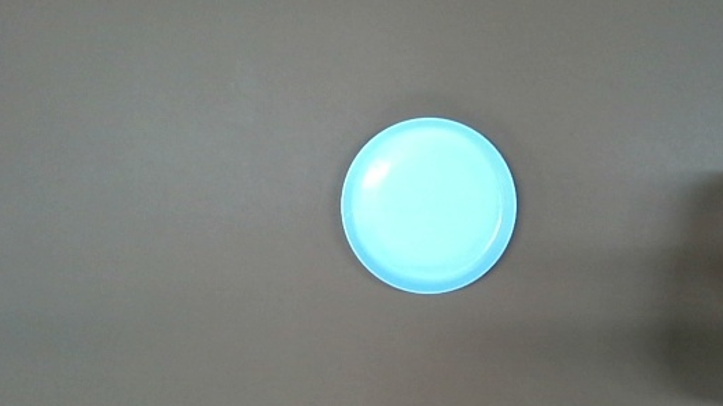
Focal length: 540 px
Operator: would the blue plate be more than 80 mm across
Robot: Yes.
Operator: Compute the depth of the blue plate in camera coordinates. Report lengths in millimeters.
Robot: 581
